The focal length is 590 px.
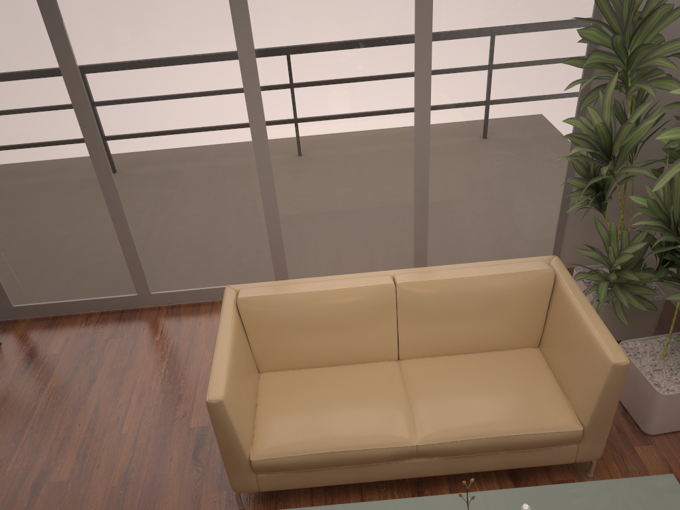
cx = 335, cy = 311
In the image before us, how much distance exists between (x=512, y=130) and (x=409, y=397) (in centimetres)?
193

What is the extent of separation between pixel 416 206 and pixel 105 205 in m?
2.08

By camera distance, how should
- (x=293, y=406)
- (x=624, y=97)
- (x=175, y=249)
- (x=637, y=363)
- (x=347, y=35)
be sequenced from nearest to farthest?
(x=293, y=406), (x=637, y=363), (x=347, y=35), (x=624, y=97), (x=175, y=249)

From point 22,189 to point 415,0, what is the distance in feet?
8.82

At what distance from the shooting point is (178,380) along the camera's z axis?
372 cm

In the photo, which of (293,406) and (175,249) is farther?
(175,249)

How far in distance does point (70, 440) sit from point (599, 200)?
3355 millimetres

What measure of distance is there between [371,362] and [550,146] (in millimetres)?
1922

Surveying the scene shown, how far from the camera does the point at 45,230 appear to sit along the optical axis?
3960mm

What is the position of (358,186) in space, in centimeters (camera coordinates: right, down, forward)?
(15, -83, 389)

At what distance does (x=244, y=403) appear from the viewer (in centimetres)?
272

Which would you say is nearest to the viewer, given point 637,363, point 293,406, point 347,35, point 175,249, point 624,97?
point 293,406

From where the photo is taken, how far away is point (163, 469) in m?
3.16

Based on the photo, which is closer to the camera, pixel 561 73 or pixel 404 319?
pixel 404 319

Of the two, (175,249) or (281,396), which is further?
(175,249)

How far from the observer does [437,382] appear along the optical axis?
2.95m

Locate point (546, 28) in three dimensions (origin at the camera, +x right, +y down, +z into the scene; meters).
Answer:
(1.21, -1.63, 3.37)

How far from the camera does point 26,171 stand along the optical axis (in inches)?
146

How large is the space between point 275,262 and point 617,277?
222cm

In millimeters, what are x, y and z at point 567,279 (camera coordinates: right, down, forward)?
(1152, -163, 2913)

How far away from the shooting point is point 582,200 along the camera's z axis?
3.39 m

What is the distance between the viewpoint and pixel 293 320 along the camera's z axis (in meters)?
2.96

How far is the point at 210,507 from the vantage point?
9.66 feet
